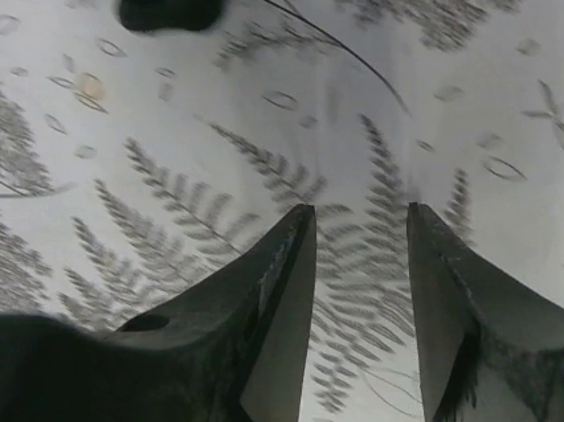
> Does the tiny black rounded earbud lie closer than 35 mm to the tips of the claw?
no
